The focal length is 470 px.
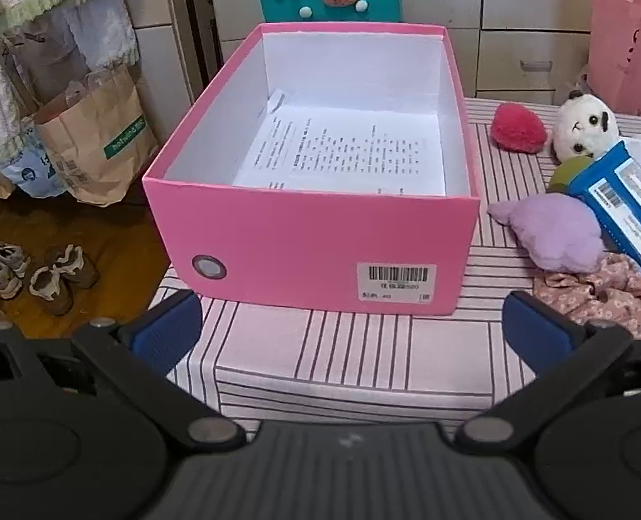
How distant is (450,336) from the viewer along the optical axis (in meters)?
0.314

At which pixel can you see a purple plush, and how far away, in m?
(557, 231), 0.322 m

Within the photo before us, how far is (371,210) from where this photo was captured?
0.841ft

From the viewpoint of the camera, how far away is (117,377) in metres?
0.080

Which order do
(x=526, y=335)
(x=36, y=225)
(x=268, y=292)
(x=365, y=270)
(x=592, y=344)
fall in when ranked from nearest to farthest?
1. (x=592, y=344)
2. (x=526, y=335)
3. (x=365, y=270)
4. (x=268, y=292)
5. (x=36, y=225)

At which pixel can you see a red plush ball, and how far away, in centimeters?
[518, 129], 43.4 centimeters

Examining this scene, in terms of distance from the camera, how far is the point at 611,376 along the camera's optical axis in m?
0.077

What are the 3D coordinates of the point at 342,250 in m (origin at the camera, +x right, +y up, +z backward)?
(0.013, 0.006, -0.284)

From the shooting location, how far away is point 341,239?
277mm

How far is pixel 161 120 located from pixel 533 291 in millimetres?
1401

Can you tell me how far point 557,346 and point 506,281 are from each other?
256mm

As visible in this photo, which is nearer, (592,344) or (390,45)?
(592,344)

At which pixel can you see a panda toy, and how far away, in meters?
(587,124), 0.381 meters

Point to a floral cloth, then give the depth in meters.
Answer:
(607, 303), 0.273 meters

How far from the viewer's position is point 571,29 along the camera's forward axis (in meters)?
1.047

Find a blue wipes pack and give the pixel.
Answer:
[639,209]

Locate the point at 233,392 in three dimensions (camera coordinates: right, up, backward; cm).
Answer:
(-6.0, -9.2, -31.2)

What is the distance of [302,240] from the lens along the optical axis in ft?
0.931

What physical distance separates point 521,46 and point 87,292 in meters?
1.408

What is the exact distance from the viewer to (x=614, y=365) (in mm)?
78

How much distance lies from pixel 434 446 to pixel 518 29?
1.299m

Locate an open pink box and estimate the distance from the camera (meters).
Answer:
(318,231), 0.275 meters

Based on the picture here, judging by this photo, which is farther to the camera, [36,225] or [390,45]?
[36,225]
